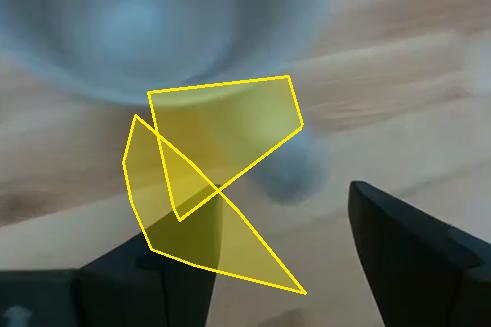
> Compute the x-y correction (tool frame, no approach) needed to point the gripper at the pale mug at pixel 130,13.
left by 68 millimeters, up by 51 millimeters
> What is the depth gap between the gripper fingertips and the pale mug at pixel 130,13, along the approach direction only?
86 millimeters
